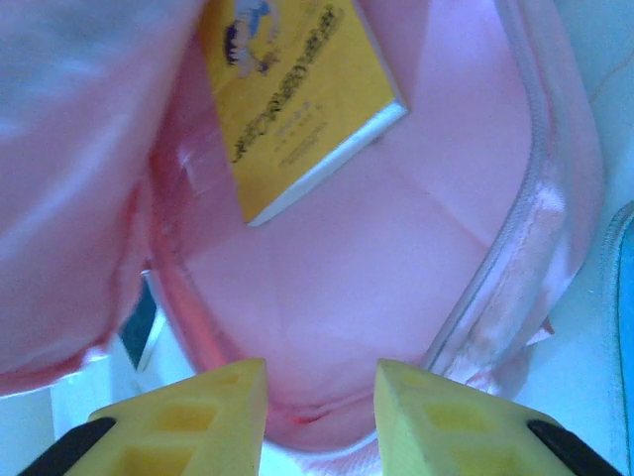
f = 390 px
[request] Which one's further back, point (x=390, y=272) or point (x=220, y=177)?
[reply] point (x=220, y=177)
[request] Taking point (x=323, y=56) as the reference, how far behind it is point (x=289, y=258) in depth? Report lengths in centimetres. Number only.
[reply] 4.0
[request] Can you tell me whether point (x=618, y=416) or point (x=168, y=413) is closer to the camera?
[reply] point (x=168, y=413)
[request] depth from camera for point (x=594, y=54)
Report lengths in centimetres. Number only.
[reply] 17.5
